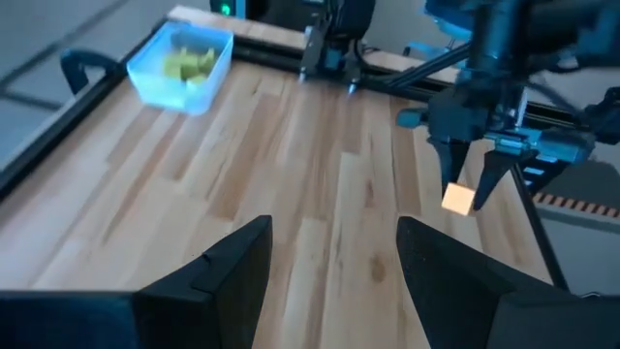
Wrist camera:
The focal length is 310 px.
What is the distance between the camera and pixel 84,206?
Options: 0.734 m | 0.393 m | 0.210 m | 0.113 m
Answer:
0.393 m
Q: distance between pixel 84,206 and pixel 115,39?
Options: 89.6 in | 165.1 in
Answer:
89.6 in
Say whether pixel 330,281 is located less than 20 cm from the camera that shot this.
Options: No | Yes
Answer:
No
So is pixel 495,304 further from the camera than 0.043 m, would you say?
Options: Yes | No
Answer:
Yes
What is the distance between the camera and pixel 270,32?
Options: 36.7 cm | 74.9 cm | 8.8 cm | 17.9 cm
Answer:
74.9 cm
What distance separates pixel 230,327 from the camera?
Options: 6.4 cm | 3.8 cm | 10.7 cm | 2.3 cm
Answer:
6.4 cm
